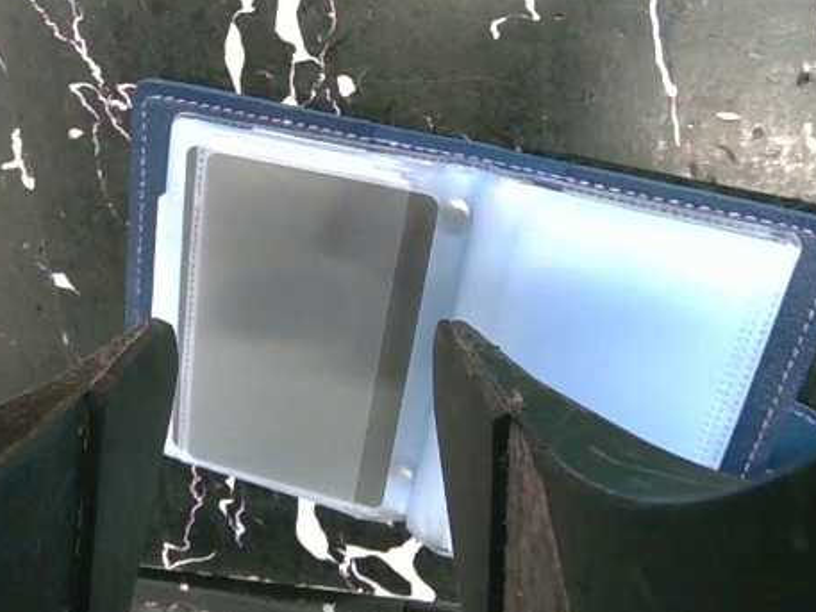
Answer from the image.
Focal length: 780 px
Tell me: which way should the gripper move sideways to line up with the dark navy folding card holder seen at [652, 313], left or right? Right
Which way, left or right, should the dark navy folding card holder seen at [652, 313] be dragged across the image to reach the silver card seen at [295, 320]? Left
